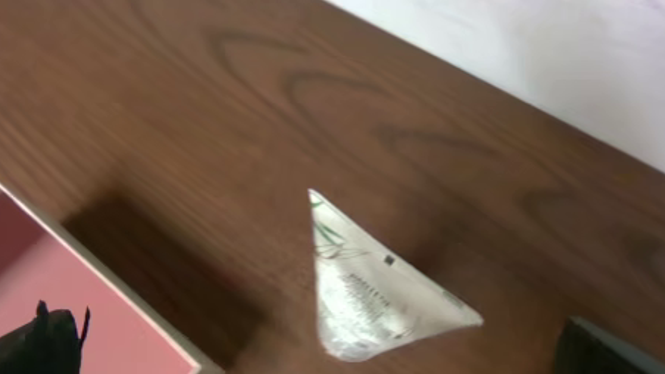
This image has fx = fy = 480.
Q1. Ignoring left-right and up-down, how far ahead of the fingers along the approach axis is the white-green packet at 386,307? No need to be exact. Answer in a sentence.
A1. In the gripper's forward direction, the gap from the tips to the white-green packet at 386,307 measures 0.09 m.

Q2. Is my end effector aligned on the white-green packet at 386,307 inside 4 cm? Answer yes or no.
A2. No

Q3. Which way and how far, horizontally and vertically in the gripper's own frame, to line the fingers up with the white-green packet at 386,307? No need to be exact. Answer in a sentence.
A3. The in-plane displacement from the gripper axis to the white-green packet at 386,307 amounts to 0.03 m to the right and 0.06 m down.

